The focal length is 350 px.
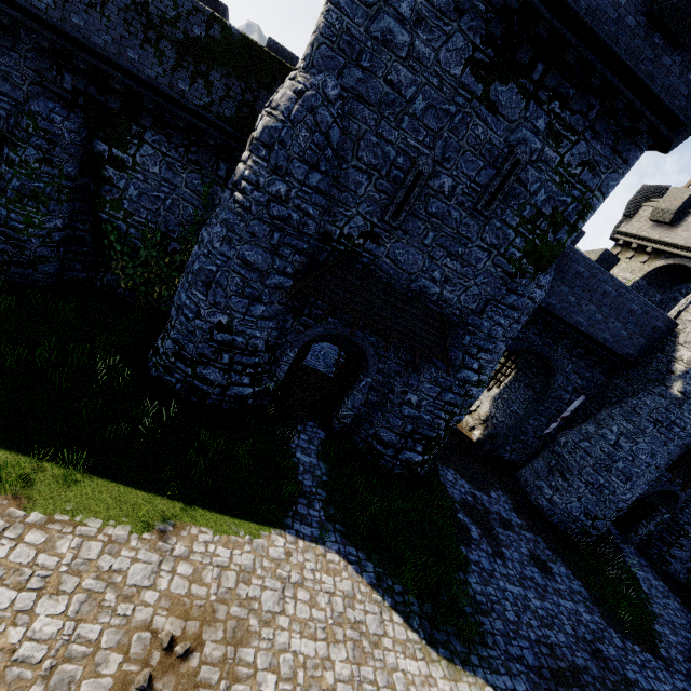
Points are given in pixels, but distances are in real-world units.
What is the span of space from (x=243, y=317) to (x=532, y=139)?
998 centimetres

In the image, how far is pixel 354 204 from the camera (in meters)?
10.4

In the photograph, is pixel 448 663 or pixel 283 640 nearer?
pixel 283 640

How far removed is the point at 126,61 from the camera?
10.4m

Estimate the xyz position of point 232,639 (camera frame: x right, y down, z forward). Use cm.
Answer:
(-219, 572, 671)

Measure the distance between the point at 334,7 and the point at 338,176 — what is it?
12.0 feet

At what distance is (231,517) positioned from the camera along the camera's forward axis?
884 centimetres

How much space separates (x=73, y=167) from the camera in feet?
37.8

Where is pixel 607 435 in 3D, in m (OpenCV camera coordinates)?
(12.84, 4.42, 16.94)

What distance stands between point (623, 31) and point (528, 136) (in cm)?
275

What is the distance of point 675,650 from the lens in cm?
1411

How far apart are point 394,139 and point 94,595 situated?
40.4 ft

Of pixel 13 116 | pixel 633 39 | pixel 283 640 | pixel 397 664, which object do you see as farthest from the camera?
pixel 13 116

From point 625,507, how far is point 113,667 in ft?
70.3

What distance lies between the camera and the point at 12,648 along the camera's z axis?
207 inches

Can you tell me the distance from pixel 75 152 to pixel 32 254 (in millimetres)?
3658

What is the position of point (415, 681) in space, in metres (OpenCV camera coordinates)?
(1.58, 7.63, 7.84)

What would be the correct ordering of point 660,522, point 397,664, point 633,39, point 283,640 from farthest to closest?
point 660,522
point 633,39
point 397,664
point 283,640

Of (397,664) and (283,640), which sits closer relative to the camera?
(283,640)

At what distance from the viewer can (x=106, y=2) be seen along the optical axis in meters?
9.77

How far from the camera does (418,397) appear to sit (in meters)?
13.1

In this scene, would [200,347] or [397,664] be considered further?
[200,347]

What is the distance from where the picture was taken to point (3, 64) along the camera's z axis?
34.7ft
